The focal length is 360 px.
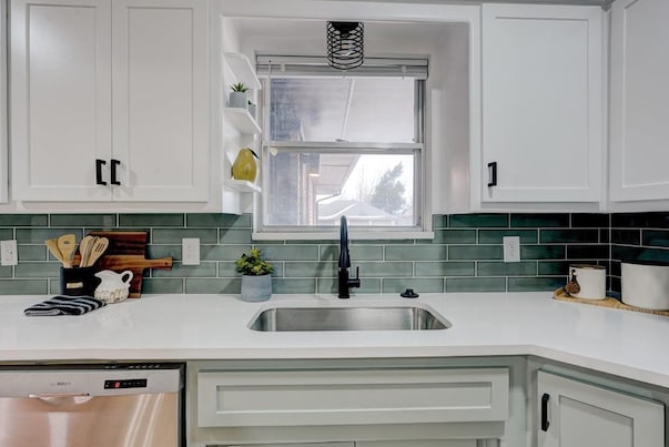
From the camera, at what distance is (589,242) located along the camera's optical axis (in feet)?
5.82

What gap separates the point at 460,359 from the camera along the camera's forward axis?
108 centimetres

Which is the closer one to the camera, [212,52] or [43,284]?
[212,52]

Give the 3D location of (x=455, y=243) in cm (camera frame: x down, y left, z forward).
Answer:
(10, -60, 178)

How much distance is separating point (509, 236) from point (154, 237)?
1.73 meters

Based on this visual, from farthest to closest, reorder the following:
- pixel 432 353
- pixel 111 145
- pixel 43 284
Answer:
1. pixel 43 284
2. pixel 111 145
3. pixel 432 353

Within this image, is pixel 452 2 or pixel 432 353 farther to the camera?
pixel 452 2

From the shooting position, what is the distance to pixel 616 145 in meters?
1.41

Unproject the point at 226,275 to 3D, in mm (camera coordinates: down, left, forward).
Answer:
(252, 517, 1732)

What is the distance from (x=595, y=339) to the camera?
1.08 meters

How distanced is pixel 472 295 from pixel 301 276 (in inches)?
32.6

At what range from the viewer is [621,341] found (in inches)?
41.9

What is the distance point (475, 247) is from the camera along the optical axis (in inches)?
69.9

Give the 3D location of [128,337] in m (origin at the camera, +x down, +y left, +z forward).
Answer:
(0.36, 0.64, 1.13)

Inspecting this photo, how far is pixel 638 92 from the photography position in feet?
4.35

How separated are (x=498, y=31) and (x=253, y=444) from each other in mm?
1744

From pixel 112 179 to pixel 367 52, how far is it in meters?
1.30

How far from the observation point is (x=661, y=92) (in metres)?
1.24

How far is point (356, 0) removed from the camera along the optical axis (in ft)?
4.85

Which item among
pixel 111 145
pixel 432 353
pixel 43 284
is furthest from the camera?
pixel 43 284

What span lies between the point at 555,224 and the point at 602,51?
0.78 m

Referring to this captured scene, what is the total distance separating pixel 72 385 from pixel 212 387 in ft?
1.29

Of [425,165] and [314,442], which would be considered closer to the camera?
[314,442]
